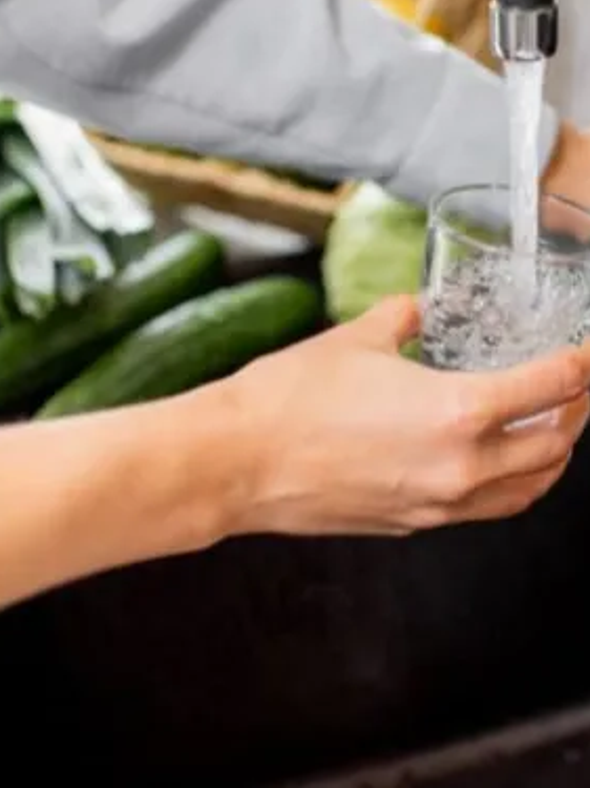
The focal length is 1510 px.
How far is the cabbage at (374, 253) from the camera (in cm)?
83.7
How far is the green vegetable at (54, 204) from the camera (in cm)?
79.6
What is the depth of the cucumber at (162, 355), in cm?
81.8
